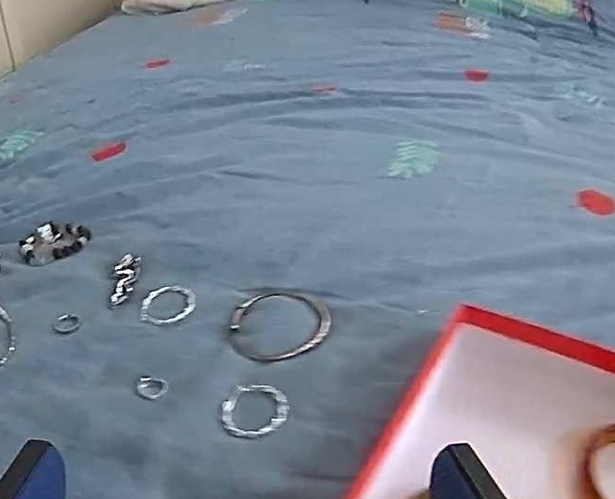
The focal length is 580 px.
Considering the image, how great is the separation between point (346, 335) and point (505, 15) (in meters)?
1.11

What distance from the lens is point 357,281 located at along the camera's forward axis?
0.44 m

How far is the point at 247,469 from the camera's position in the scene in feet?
1.00

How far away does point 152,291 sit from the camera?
0.44 metres

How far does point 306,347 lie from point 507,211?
0.26 metres

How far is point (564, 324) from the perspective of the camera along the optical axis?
1.286 ft

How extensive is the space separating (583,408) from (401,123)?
17.78 inches

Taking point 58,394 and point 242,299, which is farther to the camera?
point 242,299

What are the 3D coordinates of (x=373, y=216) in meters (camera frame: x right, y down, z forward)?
(0.059, -0.030, 0.516)

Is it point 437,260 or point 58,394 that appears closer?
point 58,394

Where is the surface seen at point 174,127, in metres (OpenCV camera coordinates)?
(-0.162, -0.153, 0.690)

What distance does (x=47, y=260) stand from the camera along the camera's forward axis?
48.2cm

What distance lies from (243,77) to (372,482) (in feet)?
2.29

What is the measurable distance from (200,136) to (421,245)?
324mm

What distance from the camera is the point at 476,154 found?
2.052ft

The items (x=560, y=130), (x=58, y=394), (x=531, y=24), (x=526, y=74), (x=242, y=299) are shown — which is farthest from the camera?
(x=531, y=24)

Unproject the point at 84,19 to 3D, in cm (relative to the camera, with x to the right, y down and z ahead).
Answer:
(-76.7, -83.4, 181.9)

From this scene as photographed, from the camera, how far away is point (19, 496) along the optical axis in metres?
0.08

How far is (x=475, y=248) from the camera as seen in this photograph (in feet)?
1.55

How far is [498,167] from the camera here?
0.60 meters

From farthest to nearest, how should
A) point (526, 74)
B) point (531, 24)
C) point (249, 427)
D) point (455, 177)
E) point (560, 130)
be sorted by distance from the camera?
point (531, 24) > point (526, 74) > point (560, 130) > point (455, 177) > point (249, 427)

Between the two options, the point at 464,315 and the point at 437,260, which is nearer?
the point at 464,315

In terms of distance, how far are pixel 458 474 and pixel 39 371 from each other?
14.09 inches
